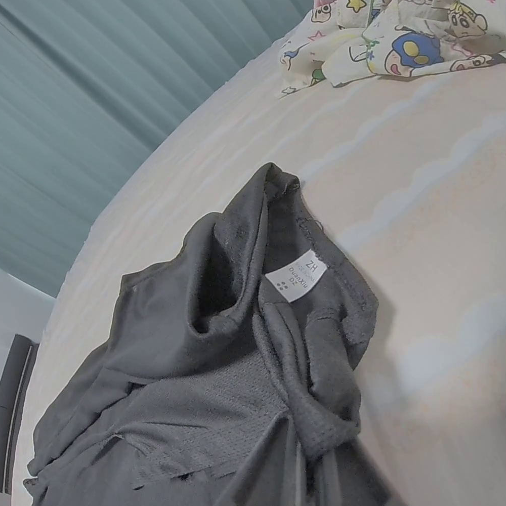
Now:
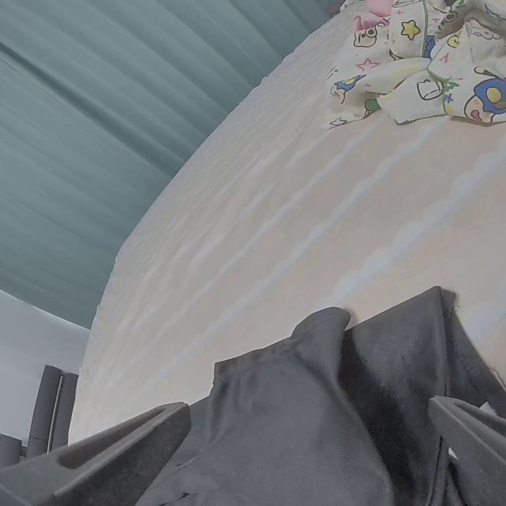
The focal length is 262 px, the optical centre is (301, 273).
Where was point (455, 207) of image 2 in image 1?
[355, 145]
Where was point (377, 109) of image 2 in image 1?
[323, 78]
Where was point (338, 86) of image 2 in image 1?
[286, 54]
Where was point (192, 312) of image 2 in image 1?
[134, 260]
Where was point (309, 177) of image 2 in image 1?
[251, 137]
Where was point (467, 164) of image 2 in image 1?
[377, 111]
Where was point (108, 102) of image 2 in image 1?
[98, 73]
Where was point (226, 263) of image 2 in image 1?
[170, 215]
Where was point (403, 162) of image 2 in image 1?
[325, 116]
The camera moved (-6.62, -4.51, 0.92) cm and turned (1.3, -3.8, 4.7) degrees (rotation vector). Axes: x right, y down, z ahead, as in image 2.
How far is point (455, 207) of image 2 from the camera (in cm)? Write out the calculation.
In image 1: (355, 145)
Lens distortion: too large to triangulate
Depth ≈ 16.7 cm
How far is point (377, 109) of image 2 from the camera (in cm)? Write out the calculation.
In image 1: (323, 78)
Lens distortion: too large to triangulate
Depth ≈ 28.3 cm
